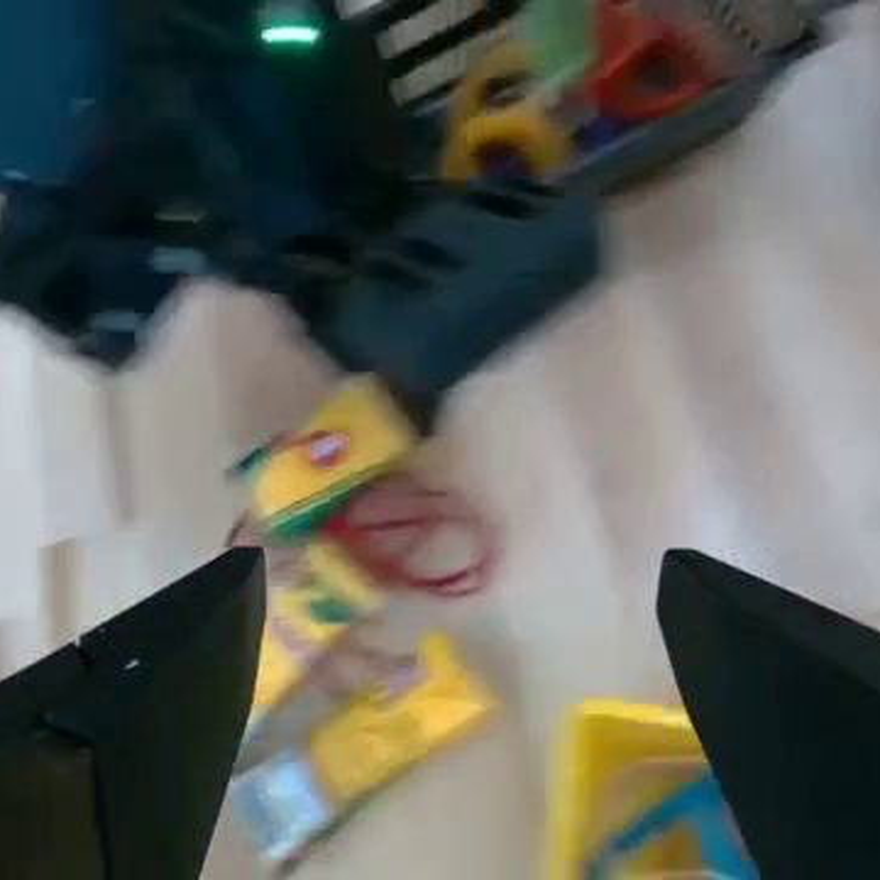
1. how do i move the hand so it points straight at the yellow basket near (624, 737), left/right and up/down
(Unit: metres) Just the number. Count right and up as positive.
(0.060, -0.111)
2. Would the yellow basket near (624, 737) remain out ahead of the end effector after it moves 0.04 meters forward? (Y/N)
Y
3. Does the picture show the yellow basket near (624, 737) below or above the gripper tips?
below
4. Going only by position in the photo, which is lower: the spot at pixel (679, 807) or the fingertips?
the spot at pixel (679, 807)
